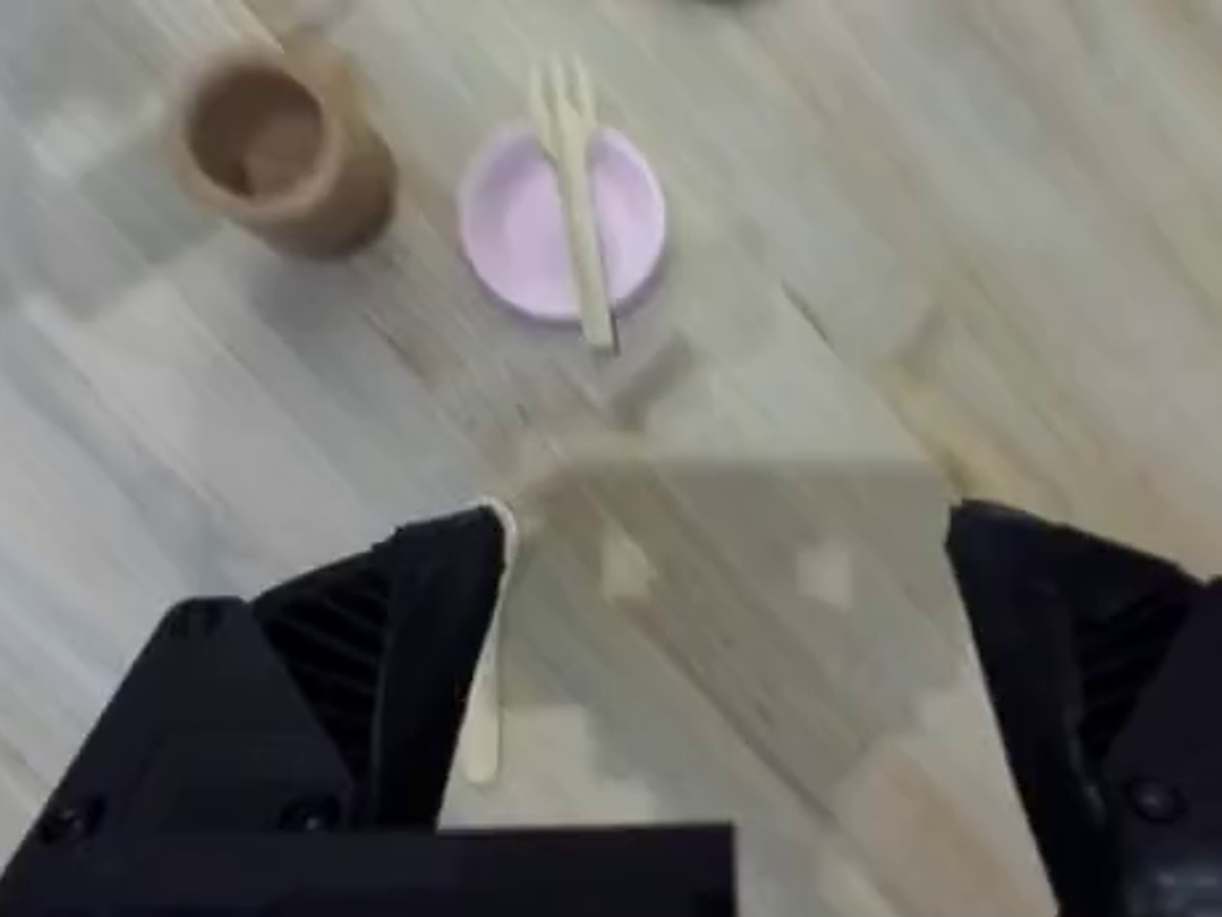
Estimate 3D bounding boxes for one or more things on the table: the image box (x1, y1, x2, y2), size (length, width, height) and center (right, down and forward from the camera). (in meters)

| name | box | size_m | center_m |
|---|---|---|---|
| brown wooden cup | [170, 48, 396, 258] | [0.061, 0.061, 0.058] | [-0.112, -0.104, 0.363] |

